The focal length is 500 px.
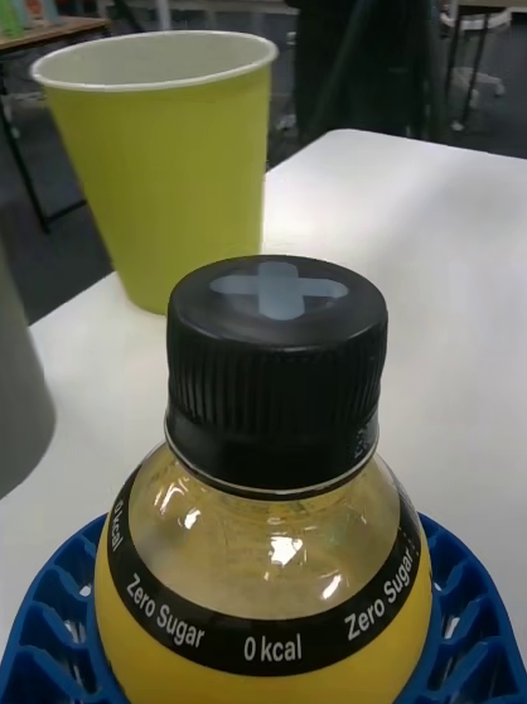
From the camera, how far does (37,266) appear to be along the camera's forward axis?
205.4 cm

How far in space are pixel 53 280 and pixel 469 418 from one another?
1.88 m

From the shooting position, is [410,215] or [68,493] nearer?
[68,493]

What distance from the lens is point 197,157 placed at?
1.298ft

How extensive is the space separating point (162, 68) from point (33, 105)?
134.54 inches

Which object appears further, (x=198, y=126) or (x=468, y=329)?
(x=468, y=329)

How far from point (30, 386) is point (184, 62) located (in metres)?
0.36

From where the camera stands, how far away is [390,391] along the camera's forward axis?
1.417 feet

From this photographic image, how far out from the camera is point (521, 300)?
20.40 inches

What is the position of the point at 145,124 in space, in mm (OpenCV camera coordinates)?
(-88, -170, 366)

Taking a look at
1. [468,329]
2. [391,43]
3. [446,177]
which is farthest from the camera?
[391,43]

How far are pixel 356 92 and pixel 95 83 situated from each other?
107.7 cm

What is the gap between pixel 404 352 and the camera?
46.8 centimetres

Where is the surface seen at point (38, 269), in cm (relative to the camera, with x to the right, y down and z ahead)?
(-92.9, -34.1, 203.5)

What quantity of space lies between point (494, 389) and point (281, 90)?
132.92 inches

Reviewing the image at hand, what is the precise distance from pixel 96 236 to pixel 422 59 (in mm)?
1514

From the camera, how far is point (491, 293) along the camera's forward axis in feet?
1.74

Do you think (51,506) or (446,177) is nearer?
(51,506)

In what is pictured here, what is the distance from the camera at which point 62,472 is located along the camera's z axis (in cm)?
38.3

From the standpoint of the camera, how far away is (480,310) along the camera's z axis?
0.51 metres

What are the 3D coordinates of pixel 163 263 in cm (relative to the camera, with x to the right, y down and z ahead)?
(-9.5, -8.4, 46.9)

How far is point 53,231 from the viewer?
228.2 cm

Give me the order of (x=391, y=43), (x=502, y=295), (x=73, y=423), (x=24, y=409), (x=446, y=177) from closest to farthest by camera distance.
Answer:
(x=24, y=409)
(x=73, y=423)
(x=502, y=295)
(x=446, y=177)
(x=391, y=43)
